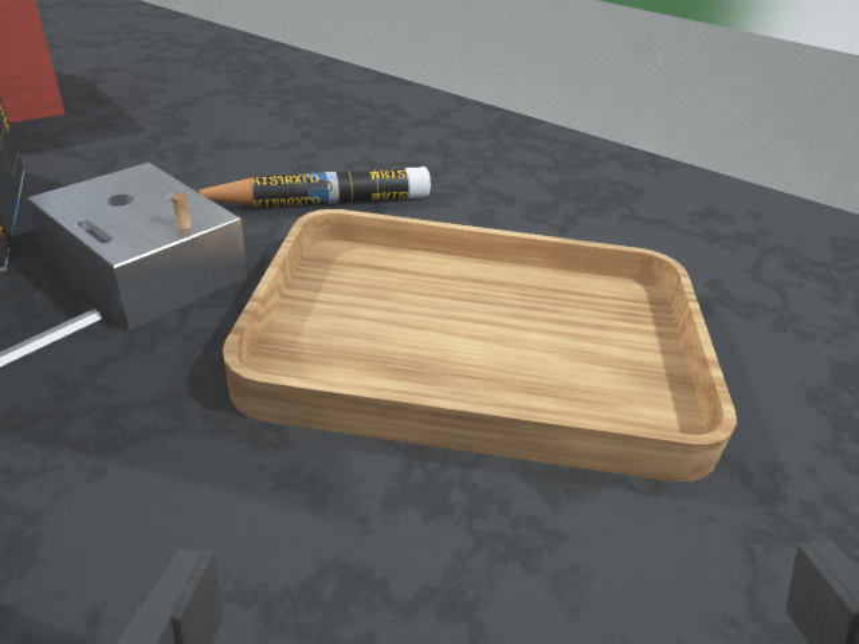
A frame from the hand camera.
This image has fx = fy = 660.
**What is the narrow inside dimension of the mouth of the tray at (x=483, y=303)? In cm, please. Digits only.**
12.1

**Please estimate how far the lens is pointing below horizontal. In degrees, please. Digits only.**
38

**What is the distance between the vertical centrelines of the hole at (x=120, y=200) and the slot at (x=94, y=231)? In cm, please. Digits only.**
2.8

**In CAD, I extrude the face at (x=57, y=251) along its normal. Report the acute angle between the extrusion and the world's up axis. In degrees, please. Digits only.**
90

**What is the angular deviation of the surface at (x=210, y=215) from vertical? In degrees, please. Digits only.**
90

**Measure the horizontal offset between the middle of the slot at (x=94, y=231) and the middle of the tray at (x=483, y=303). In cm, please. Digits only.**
16.6

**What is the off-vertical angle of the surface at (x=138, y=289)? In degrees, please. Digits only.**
0

